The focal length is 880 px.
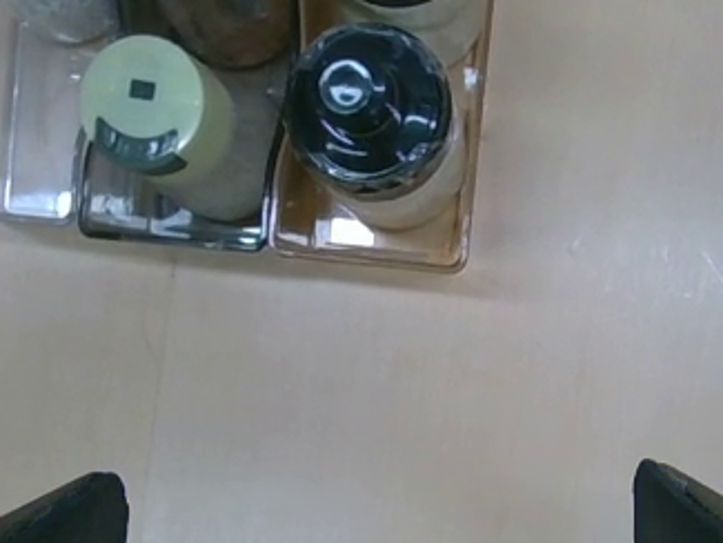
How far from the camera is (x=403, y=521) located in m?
0.406

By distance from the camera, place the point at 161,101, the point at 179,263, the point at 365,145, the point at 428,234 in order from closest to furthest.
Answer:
the point at 365,145 → the point at 161,101 → the point at 428,234 → the point at 179,263

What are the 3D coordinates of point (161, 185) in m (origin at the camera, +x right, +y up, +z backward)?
(-0.074, 0.031, -0.337)

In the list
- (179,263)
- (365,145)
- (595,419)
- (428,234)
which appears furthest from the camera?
(179,263)

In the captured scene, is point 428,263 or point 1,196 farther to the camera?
point 1,196

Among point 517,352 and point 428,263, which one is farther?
point 517,352

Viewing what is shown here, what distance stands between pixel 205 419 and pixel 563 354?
17.3 cm

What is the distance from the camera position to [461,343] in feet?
1.337

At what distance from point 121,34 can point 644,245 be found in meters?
0.249

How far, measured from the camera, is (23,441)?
436mm

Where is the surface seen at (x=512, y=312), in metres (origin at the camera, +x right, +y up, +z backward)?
(0.070, -0.019, -0.405)

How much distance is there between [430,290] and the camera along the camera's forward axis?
411mm

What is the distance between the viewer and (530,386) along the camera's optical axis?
15.80 inches

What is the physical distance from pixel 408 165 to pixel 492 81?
0.443 ft

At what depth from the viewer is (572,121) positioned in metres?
0.407

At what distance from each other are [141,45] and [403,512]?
231 mm

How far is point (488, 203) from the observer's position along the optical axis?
41.1 cm

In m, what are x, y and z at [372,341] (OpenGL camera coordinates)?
(0.006, -0.033, -0.414)

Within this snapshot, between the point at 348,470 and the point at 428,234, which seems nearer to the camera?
the point at 428,234

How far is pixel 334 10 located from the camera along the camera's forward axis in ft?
1.238

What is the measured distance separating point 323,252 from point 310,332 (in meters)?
0.067

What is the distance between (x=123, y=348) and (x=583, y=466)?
227 millimetres

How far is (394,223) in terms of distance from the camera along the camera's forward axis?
0.343m
